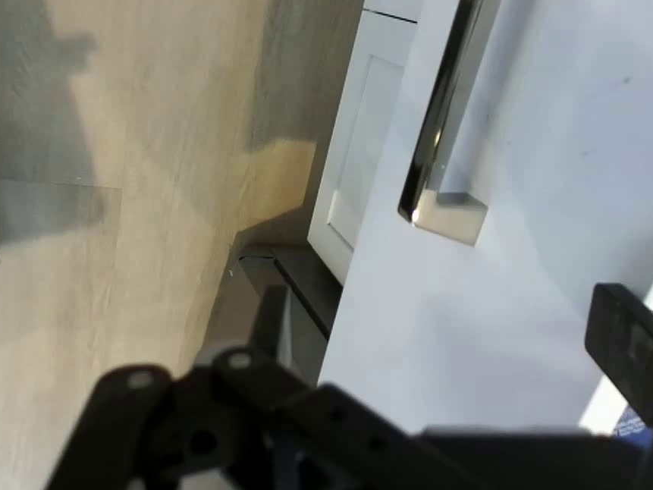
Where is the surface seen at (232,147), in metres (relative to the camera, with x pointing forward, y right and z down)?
(0.954, -0.161, -0.167)

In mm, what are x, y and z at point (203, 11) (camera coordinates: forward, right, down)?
(836, -184, -350)

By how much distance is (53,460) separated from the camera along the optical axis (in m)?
1.11

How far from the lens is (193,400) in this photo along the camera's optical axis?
0.366 feet

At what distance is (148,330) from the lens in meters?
1.06

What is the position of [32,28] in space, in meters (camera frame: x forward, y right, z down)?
(0.763, -0.400, -0.295)

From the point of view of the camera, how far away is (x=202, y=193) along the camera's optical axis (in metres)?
0.97

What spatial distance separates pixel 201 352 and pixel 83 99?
536 mm

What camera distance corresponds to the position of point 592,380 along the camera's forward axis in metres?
0.18

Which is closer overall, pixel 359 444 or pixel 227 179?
pixel 359 444

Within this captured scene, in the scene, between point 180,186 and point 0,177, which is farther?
point 180,186

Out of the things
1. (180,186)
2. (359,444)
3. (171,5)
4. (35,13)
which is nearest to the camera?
(359,444)

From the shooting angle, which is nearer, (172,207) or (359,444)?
(359,444)

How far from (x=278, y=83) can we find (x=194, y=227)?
0.959 feet

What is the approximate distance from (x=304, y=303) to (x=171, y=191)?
0.30 metres

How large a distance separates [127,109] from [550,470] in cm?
87.7

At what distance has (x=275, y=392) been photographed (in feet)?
0.34

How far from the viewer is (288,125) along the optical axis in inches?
38.52

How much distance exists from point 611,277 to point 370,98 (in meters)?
0.67

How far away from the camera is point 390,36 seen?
2.487 feet

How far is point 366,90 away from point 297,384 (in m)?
0.76

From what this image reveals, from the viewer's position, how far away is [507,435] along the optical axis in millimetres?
95

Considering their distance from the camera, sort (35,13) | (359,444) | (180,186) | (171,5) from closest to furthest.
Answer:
1. (359,444)
2. (35,13)
3. (171,5)
4. (180,186)
